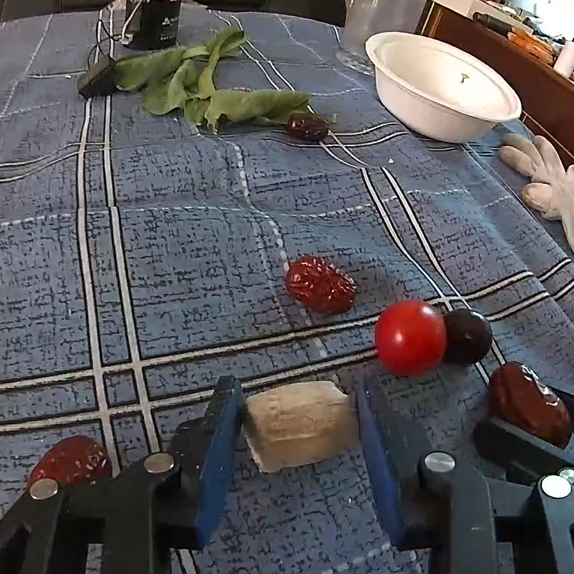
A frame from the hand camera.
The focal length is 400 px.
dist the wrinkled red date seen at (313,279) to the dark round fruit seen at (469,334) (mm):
70
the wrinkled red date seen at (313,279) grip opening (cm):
2.1
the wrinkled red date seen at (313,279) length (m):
0.030
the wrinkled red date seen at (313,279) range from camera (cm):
15.8
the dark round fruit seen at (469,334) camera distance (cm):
15.5
